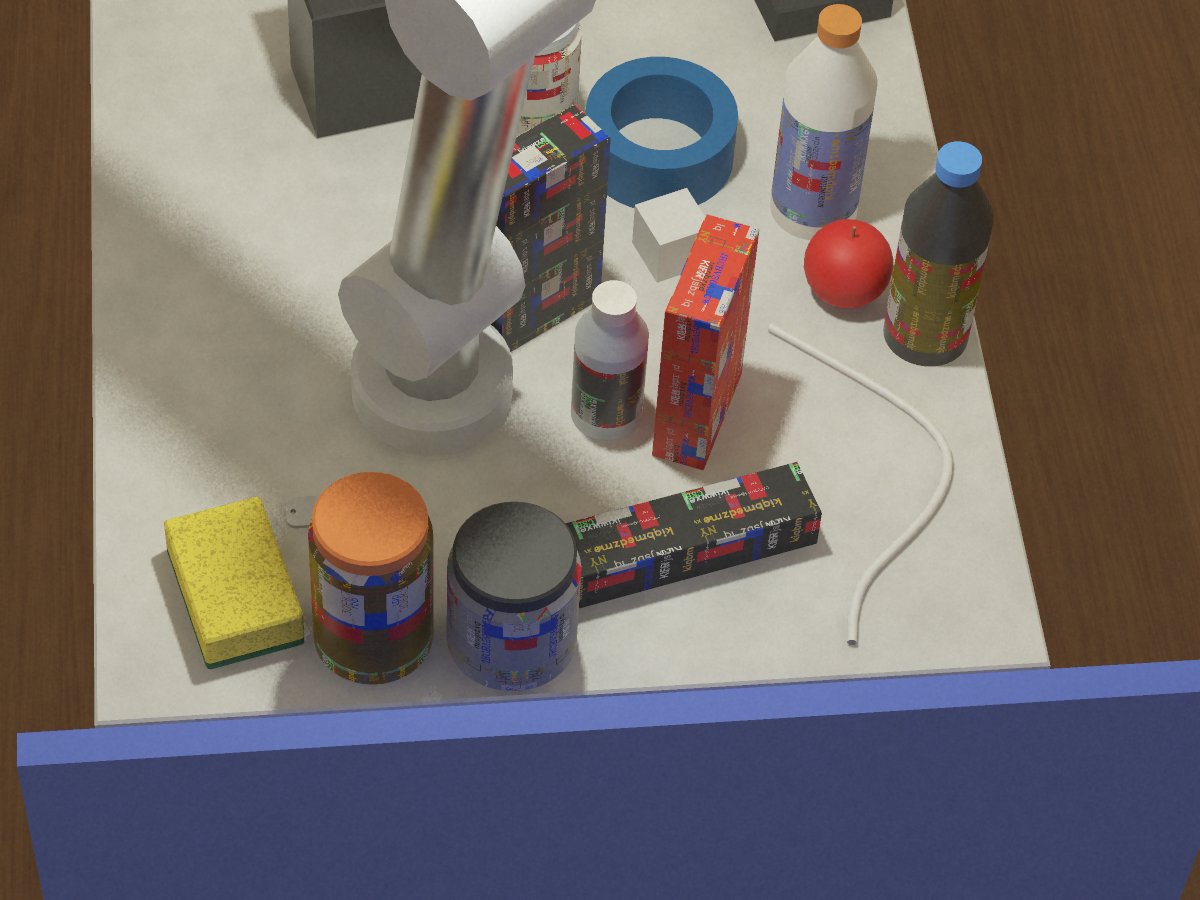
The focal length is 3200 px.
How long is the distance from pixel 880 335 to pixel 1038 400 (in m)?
1.198

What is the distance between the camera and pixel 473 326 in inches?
84.41

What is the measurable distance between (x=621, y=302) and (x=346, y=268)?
265 millimetres

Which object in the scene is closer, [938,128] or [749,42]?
[749,42]

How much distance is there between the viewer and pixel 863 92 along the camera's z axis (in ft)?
7.375

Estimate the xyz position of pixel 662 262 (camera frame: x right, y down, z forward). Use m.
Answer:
(0.045, -0.135, 2.309)

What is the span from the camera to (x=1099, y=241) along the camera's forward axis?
3.611 meters

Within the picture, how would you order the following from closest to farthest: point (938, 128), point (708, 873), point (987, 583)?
1. point (708, 873)
2. point (987, 583)
3. point (938, 128)

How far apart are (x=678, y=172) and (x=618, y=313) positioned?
22.5 centimetres

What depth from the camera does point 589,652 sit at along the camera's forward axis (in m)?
2.130

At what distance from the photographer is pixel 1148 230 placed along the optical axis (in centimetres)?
362.4

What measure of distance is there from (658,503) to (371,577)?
0.241 metres

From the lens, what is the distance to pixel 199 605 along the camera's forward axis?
2.099 meters

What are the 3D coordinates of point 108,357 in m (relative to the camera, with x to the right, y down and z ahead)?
(-0.348, -0.065, 2.263)

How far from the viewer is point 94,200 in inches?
92.54

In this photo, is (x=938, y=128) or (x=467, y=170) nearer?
(x=467, y=170)

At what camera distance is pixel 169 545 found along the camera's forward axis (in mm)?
2139

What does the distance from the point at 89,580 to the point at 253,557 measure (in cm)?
119.3

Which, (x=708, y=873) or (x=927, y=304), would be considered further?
(x=927, y=304)

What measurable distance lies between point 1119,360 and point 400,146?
1.332 metres

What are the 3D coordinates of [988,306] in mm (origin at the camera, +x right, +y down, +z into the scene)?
(431, -159, 3547)

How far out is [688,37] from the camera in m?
2.475

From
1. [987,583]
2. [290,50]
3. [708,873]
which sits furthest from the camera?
[290,50]
